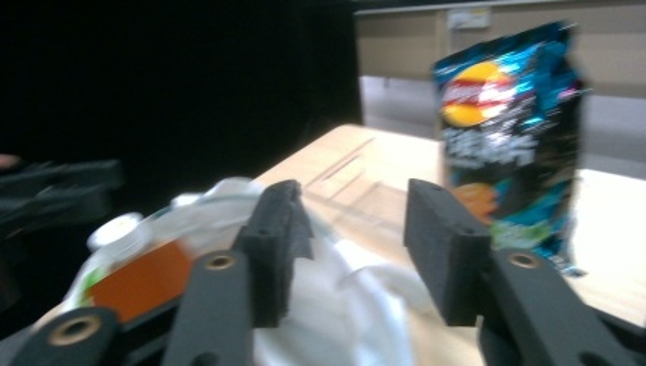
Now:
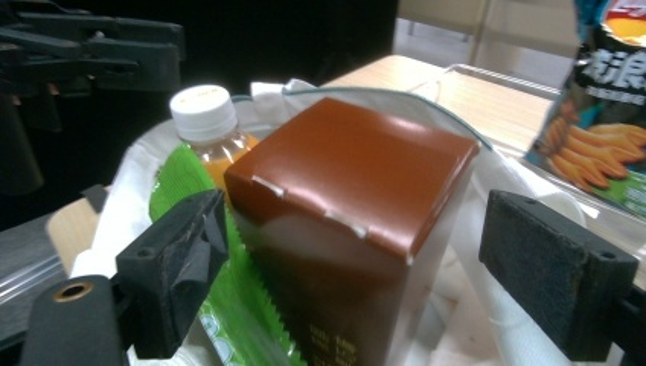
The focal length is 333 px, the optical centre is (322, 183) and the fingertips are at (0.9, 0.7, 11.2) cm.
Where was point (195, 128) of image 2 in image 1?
[112, 253]
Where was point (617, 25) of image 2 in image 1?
[449, 111]
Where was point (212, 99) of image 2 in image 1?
[125, 228]
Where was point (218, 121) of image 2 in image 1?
[130, 243]
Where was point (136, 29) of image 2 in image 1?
[80, 174]
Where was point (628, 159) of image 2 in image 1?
[484, 211]
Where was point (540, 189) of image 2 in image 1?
[357, 264]
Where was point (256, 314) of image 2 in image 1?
out of view
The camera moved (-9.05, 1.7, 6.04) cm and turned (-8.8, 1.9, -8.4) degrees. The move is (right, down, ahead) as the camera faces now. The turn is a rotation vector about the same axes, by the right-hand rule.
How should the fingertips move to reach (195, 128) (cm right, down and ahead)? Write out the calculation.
In image 1: (112, 253)
Lens distortion: small
Corrected for the turn = (112, 253) rotated by (8.8, -1.9, 8.4) degrees = (95, 170)
Shift in x = 95 − 195 = -100 px
Pixels from centre = 95 − 322 = -227 px
Depth = (focal length × move right − pixels from centre × move ahead) / shift = (333 × (-9.05) − (-227) × 6.04) / (-100) = (-3013.65 − (-1371.08)) / (-100) = -1642.57 / (-100) = 16.4 cm
Right of the camera = (x − centre x) × depth / focal length = (195 − 322) × 16.4 / 333 = -6.3 cm
Down from the camera = (y − centre y) × depth / focal length = (128 − 183) × 16.4 / 333 = -2.7 cm
From the fingertips = (right, down, depth) − fingertips = (-6.3, -2.7, 16.4) − (0.9, 0.7, 11.2) = (-7.2, -3.4, 5.2) cm
Between the fingers? no
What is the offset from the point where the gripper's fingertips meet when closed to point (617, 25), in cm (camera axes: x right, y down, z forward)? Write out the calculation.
In image 1: (449, 111)
Lens distortion: small
Corrected for the turn = (449, 111) rotated by (8.8, -1.9, 8.4) degrees = (455, 76)
Shift in x = 455 − 617 = -162 px
Pixels from centre = 455 − 322 = 133 px
Depth = (focal length × move right − pixels from centre × move ahead) / shift = (333 × (-9.05) − 133 × 6.04) / (-162) = (-3013.65 − 803.32) / (-162) = -3816.97 / (-162) = 23.6 cm
Right of the camera ≈ 21.1 cm
Down from the camera ≈ -11.3 cm
From the fingertips = (right, down, depth) − fingertips = (21.1, -11.3, 23.6) − (0.9, 0.7, 11.2) = (20.2, -12.0, 12.4) cm
Between the fingers? no
